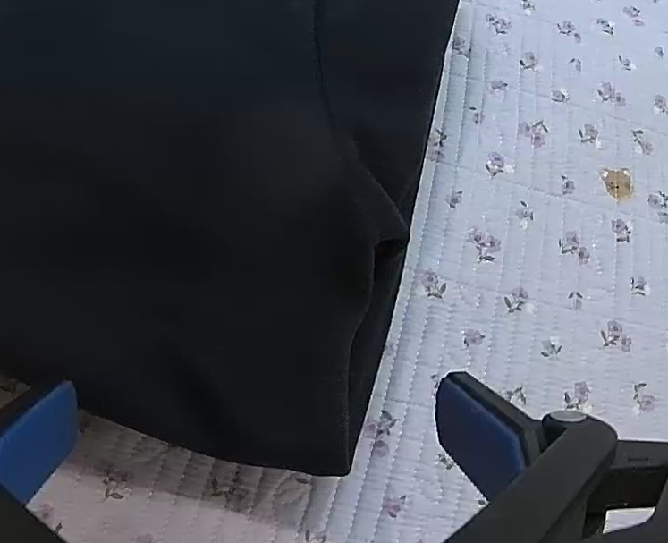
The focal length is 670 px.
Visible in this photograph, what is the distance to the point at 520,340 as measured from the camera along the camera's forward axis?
0.970 feet

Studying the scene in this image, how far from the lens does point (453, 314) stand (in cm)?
29.7

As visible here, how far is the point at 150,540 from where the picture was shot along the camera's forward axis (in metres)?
0.243

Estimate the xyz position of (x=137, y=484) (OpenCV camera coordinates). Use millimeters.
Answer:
(-77, 87, 251)

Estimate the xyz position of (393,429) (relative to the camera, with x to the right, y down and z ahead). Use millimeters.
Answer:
(25, 66, 272)

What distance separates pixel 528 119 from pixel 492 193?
0.053 meters

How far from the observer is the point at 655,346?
0.300 m

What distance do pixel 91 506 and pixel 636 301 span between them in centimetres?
26.6

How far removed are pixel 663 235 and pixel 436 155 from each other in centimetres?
13.1

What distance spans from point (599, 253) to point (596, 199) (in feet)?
0.100

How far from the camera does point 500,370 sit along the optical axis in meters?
0.288

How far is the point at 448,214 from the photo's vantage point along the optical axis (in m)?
0.315

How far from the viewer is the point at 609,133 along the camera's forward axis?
1.132 ft

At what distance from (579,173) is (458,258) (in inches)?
3.51

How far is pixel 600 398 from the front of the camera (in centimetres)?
28.7

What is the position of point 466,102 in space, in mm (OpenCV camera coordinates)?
(71, -88, 341)

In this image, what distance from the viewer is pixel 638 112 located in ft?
1.161

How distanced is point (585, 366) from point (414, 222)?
105mm
